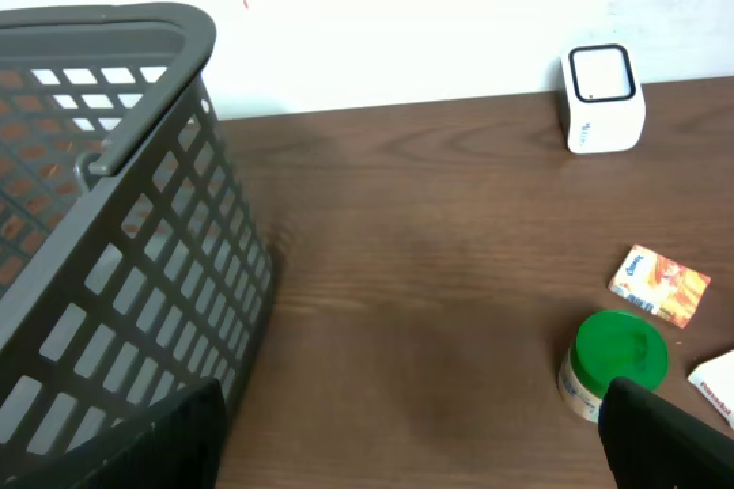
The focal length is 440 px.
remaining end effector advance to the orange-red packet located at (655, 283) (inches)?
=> 11.1 inches
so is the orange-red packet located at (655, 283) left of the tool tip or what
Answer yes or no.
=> No
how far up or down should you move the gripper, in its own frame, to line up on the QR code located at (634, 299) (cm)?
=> Down 16.3 centimeters
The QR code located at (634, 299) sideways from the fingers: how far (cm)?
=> Right 21.7 centimeters
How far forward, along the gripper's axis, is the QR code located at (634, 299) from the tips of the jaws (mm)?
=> 289 millimeters
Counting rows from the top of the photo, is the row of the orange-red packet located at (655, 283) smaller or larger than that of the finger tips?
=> Smaller
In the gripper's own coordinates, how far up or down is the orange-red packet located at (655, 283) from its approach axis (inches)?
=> Down 5.5 inches
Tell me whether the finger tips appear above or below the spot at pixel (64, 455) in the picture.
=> Above
